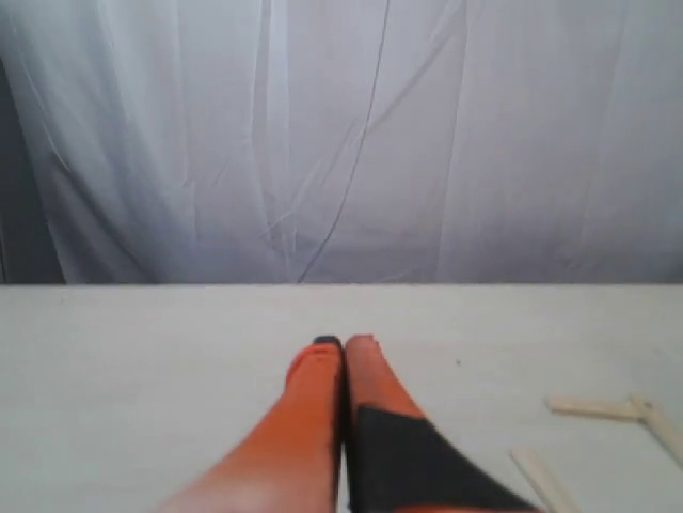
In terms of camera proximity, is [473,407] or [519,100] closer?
[473,407]

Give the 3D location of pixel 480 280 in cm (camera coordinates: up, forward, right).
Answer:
(-8.3, 92.0, 24.7)

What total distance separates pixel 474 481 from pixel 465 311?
0.652 m

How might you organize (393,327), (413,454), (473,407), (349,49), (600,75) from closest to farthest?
(413,454) → (473,407) → (393,327) → (349,49) → (600,75)

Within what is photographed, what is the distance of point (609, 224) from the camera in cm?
90.5

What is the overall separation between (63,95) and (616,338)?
819 millimetres

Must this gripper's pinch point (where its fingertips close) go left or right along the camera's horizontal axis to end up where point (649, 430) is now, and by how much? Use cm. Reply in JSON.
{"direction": "right", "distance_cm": 28.3}

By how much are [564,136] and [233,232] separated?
0.544 metres

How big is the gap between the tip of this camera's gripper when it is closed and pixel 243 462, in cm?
5.2

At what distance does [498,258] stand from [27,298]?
2.301 ft

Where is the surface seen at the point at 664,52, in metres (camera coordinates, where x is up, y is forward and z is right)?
(0.270, 0.796, 0.487)

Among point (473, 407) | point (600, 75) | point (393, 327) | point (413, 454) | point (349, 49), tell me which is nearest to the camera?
point (413, 454)

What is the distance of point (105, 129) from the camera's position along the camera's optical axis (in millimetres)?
782

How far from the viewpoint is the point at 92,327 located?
0.576m

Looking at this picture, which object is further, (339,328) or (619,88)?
(619,88)

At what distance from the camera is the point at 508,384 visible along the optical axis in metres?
0.541

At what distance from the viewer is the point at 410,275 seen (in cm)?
90.0

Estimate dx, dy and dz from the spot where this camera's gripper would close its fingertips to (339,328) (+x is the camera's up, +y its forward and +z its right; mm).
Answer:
(-81, 500, -1)

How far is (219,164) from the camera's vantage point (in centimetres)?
79.3

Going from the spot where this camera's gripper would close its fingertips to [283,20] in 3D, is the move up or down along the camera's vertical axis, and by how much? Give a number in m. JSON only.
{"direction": "up", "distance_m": 0.319}

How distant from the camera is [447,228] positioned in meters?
0.873

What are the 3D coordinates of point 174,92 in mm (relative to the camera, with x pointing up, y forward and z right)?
(198, 748, -234)

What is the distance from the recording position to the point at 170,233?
0.839 meters

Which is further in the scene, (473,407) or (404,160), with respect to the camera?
(404,160)

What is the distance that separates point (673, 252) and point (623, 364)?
451mm

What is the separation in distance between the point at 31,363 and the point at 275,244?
0.408 metres

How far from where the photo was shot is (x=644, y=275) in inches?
37.64
